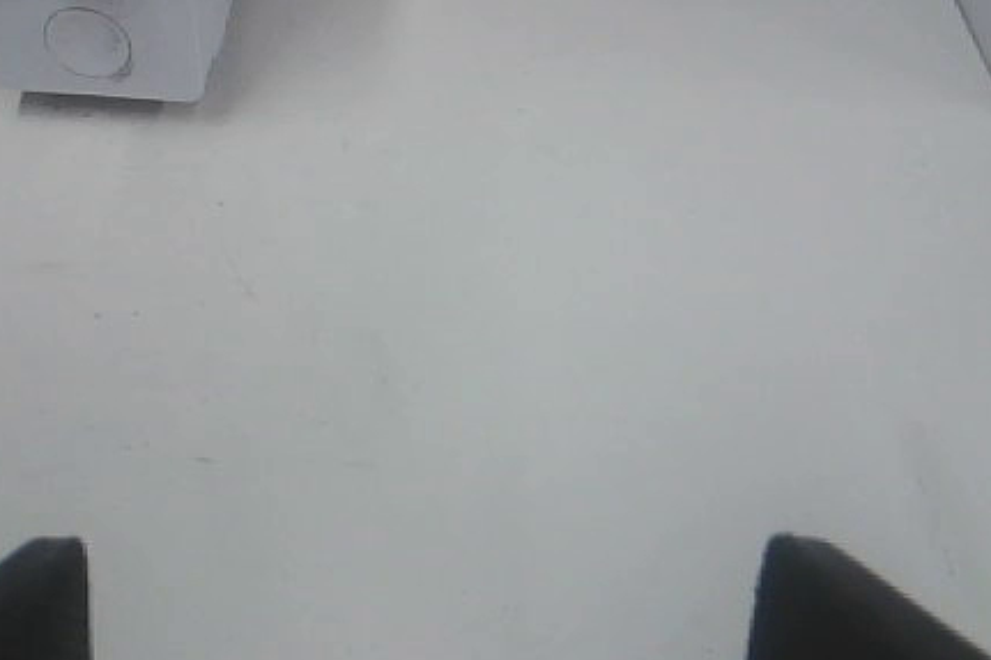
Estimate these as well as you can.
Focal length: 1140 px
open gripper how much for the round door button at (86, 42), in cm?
3.5 cm.

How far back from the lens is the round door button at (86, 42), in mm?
489 mm.

